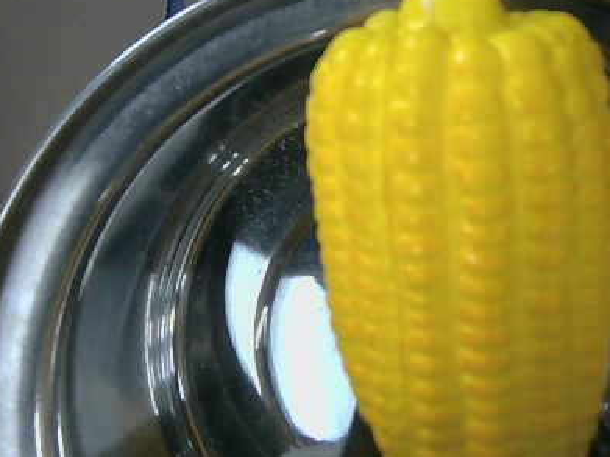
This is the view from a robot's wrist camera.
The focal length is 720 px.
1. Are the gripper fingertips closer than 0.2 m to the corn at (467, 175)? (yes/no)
Yes
